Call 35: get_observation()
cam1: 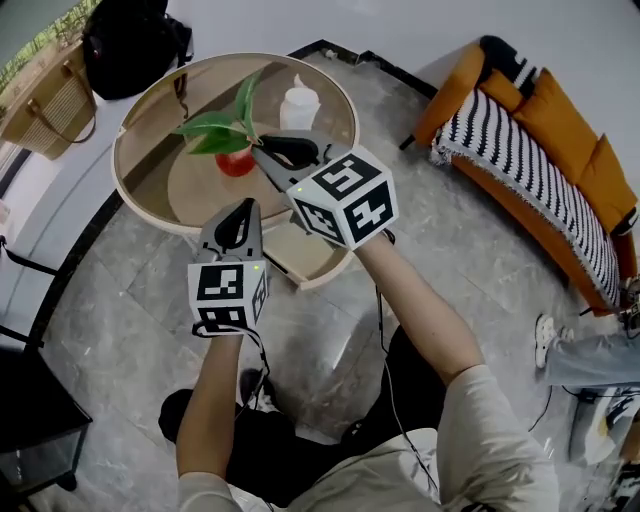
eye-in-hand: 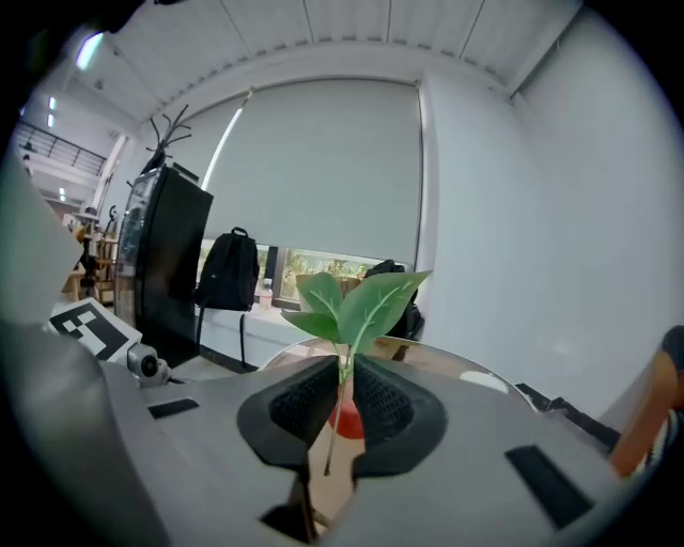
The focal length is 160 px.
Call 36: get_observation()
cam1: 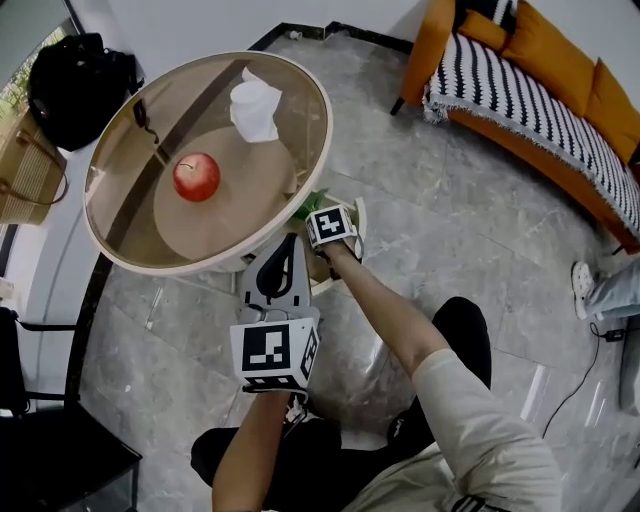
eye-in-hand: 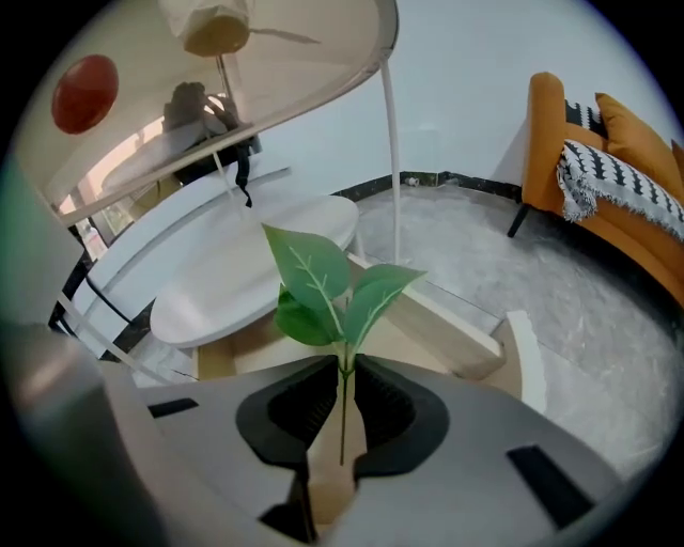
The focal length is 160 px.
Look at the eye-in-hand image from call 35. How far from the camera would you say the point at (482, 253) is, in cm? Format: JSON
{"estimate_cm": 69.7}
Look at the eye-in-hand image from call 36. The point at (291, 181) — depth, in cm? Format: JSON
{"estimate_cm": 67.3}
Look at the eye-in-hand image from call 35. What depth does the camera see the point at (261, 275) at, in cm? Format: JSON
{"estimate_cm": 106.0}
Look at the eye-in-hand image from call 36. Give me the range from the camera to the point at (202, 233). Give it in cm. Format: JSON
{"estimate_cm": 52.6}
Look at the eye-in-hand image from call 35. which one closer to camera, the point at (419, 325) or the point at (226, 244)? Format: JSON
{"estimate": "point at (419, 325)"}
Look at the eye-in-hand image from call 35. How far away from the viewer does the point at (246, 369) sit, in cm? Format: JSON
{"estimate_cm": 79.5}
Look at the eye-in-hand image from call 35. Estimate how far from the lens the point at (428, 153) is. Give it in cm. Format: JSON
{"estimate_cm": 87.3}
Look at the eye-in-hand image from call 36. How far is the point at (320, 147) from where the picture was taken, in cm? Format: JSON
{"estimate_cm": 66.9}
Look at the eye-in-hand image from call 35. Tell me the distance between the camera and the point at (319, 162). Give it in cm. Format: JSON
{"estimate_cm": 98.6}
